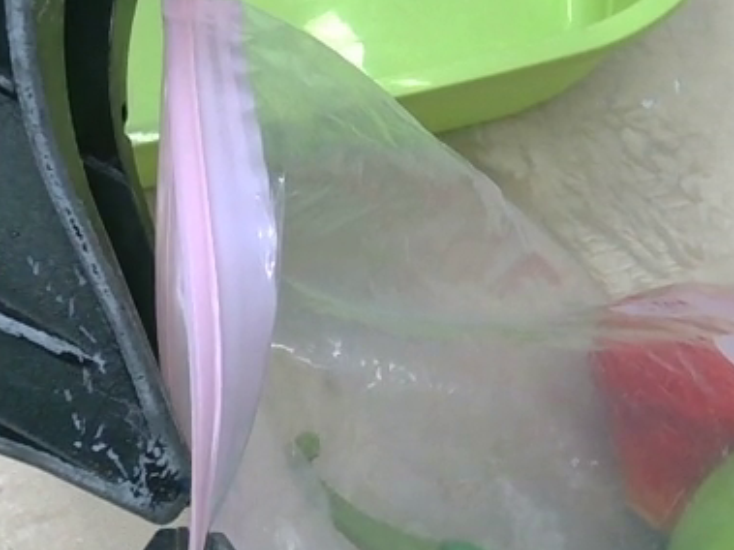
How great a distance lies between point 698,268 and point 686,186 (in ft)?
0.109

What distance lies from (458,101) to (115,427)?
187 millimetres

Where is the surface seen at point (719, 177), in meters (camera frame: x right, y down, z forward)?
(0.129, -0.036, 0.348)

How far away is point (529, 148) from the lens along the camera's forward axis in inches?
13.88

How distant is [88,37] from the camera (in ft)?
0.566

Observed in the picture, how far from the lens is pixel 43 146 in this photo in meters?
0.135

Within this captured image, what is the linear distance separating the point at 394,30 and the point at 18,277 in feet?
0.843

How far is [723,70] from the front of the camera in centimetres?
36.3

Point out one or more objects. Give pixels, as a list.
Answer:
- pink zip strip (214,250)

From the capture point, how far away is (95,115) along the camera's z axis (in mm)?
174

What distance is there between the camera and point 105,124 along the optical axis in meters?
0.176

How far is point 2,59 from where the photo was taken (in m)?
0.136

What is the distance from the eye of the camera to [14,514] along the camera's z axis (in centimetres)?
30.4

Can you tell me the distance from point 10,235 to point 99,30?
5.6 centimetres

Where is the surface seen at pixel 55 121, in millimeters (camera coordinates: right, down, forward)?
(-52, -26, 136)
